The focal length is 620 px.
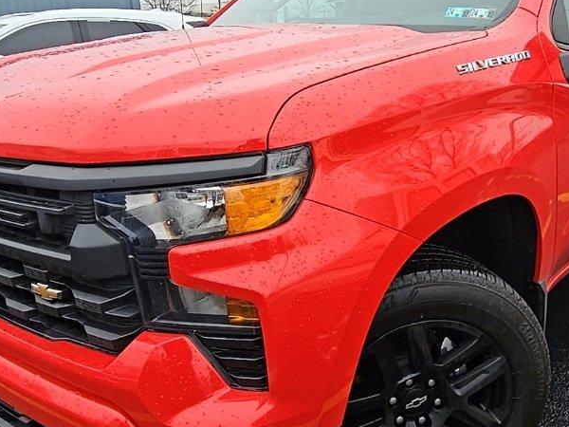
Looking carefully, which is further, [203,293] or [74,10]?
[74,10]

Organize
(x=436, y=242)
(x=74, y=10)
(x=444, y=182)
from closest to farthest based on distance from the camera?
(x=444, y=182), (x=436, y=242), (x=74, y=10)

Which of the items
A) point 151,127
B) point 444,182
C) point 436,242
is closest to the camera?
point 151,127

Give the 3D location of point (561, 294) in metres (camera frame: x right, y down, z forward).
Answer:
(1.52, 0.45, 3.29)

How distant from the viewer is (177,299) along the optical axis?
1.32 m

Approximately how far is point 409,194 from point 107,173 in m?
0.66

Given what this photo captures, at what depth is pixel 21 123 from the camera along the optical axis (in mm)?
1430

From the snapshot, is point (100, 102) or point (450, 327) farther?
point (450, 327)

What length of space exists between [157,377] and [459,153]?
91 cm

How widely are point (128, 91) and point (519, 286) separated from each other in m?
1.40

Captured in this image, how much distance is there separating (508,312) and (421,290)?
33cm

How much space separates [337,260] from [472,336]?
0.61 meters

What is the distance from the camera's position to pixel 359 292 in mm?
1359

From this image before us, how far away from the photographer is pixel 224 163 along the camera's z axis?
1270 mm

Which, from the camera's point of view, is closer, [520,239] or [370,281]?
[370,281]

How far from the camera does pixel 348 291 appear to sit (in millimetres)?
1339

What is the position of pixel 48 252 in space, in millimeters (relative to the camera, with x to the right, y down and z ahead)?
(-498, 84, 1380)

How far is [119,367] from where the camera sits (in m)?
1.34

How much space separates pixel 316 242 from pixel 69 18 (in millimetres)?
5213

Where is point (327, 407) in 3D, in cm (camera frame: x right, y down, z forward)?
(10, 43, 139)

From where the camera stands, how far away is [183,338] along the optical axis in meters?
1.32

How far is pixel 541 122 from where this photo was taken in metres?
1.86

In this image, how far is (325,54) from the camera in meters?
1.65
